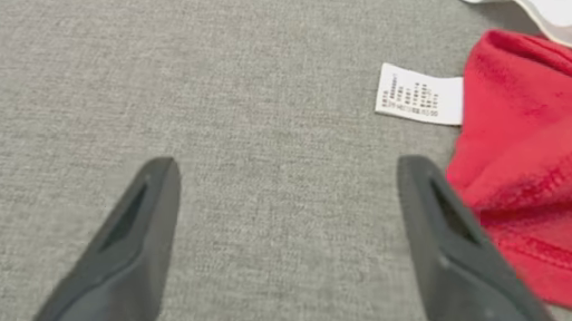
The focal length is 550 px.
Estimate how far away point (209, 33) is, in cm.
22.8
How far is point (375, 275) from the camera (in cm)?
15.3
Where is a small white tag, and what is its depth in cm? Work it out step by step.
Location: (418, 96)
Edge pixels: (378, 87), (462, 103)
Apparent span = sqrt((462 - 378)^2 + (103 - 87)^2) = 86 px
Real span ≈ 3.1 cm
Distance = focal length * real span / apparent span = 550 * 3.1 / 86 = 19.8 cm
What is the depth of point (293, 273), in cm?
15.2
